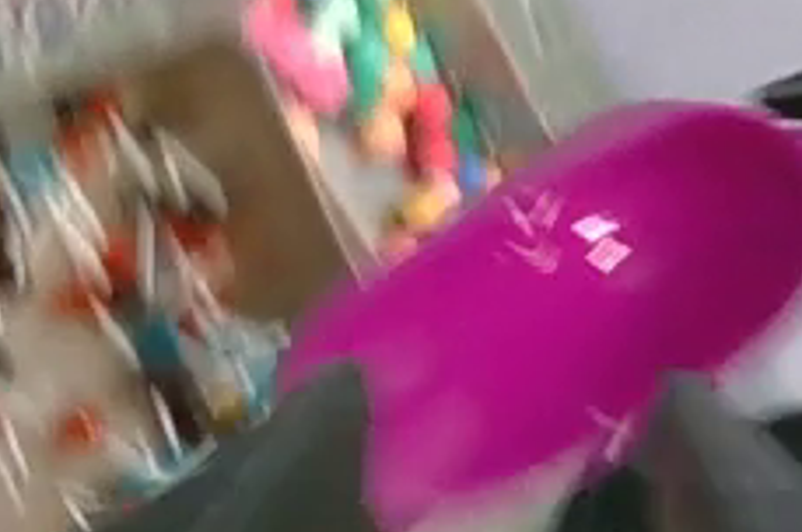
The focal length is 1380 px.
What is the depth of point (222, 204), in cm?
48.4
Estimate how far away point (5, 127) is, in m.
0.433
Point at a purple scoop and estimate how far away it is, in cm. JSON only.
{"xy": [660, 239], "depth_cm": 25.6}
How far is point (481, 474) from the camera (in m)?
0.237
